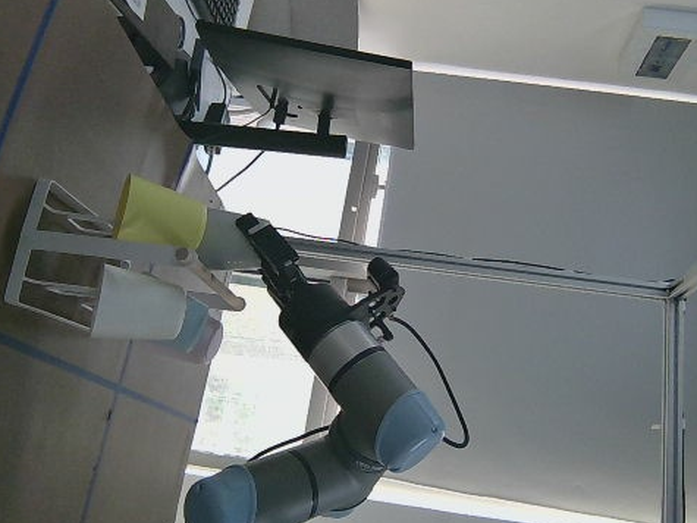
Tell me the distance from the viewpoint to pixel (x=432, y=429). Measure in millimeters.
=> 619 millimeters
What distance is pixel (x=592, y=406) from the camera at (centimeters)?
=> 242.7 centimeters
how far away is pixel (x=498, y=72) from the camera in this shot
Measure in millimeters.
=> 2874 millimeters
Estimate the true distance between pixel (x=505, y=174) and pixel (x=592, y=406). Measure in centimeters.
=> 98.7 centimeters
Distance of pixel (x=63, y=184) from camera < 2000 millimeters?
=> Yes
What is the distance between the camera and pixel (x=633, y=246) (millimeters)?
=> 2666 millimeters
